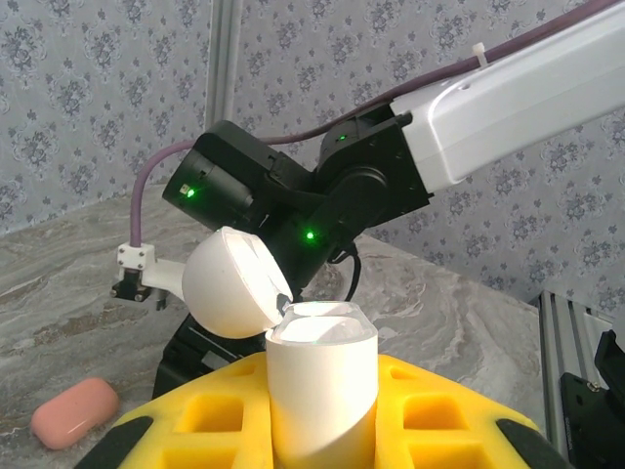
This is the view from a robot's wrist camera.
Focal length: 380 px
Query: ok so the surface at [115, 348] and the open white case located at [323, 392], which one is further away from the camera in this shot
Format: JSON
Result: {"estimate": "surface at [115, 348]"}
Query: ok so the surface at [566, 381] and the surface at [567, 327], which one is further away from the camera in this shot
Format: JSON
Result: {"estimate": "surface at [567, 327]"}
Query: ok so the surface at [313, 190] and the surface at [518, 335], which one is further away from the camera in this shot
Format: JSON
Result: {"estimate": "surface at [518, 335]"}
